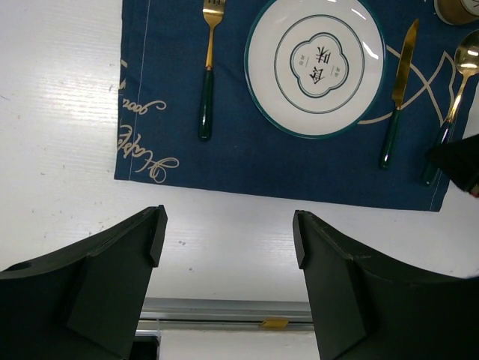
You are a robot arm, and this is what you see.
Which is closer to the manipulator's fingertips, the green-handled utensil located at x=409, y=40 or the white plate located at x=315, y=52?
1: the green-handled utensil 2: the white plate
2
I want to know the distance between the gripper fingertips and the blue placemat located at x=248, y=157.
1: 9.3 inches 2: 13.8 inches
1
